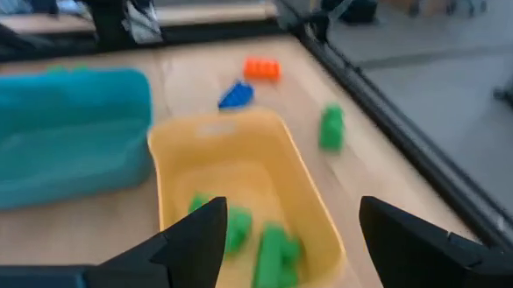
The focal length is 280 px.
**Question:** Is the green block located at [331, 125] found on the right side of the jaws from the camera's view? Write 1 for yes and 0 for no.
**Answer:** 1

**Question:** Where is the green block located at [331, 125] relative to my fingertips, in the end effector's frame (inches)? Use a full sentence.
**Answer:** In the tool frame, the offset from the fingertips to the green block located at [331, 125] is 3.0in right, 1.4in down and 10.6in forward.

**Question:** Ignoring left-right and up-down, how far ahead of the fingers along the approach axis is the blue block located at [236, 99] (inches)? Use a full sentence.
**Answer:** Looking down the gripper's axis, the fingertips are behind the blue block located at [236, 99] by 12.9in.

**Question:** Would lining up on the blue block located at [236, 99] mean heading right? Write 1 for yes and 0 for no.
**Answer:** 0

